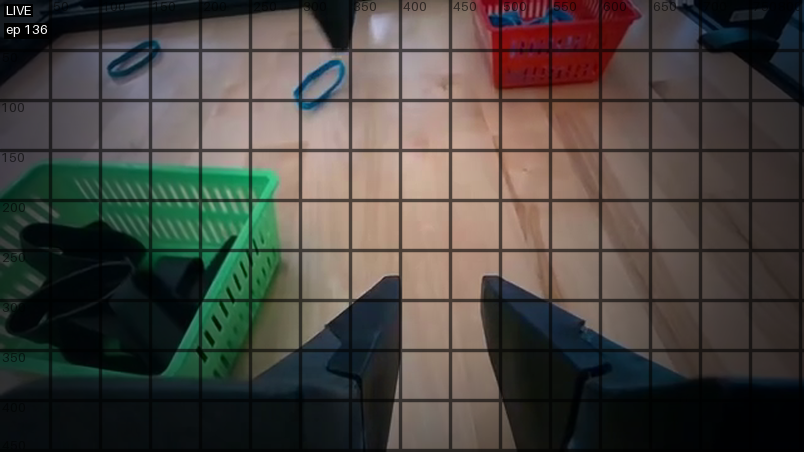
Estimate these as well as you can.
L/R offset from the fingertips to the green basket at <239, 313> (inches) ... left by 3.5
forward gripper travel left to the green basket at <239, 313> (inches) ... 2.7
